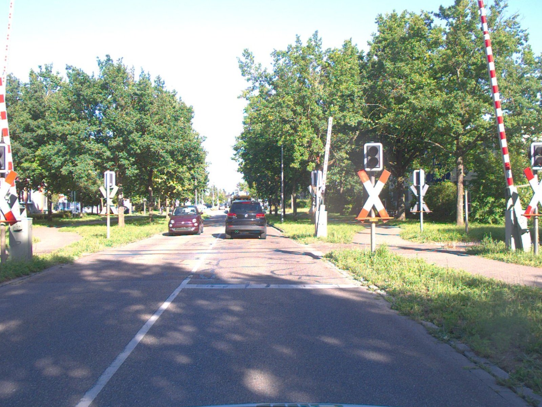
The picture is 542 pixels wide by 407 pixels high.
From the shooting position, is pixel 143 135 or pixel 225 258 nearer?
pixel 225 258

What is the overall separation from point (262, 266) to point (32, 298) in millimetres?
5675

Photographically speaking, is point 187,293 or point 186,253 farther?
point 186,253

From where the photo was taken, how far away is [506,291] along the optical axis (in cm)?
795

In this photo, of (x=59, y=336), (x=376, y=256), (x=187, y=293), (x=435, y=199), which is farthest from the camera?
(x=435, y=199)

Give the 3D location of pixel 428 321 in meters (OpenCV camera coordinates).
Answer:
(2.01, 1.44, 6.99)

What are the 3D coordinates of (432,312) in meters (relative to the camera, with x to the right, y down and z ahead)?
(2.16, 1.39, 7.34)

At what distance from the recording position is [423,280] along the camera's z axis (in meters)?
9.61

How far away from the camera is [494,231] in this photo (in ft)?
71.7

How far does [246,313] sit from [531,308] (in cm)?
369

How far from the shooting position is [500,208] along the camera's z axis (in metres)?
33.4

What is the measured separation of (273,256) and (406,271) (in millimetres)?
5842

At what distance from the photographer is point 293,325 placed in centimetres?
687

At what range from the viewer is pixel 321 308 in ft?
26.0

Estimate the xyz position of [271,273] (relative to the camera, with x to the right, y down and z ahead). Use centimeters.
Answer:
(2, 147, 1204)

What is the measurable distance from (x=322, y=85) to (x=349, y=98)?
329 cm

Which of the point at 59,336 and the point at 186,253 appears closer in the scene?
the point at 59,336

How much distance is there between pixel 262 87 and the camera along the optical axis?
34684mm

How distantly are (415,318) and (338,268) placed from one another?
556 centimetres

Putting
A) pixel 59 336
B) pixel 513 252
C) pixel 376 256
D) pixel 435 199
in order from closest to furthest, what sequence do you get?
pixel 59 336, pixel 376 256, pixel 513 252, pixel 435 199

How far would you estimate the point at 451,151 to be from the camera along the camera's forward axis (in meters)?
37.5

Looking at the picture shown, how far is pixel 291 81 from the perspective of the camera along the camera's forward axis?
30729 mm

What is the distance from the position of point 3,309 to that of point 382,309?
5.62 m
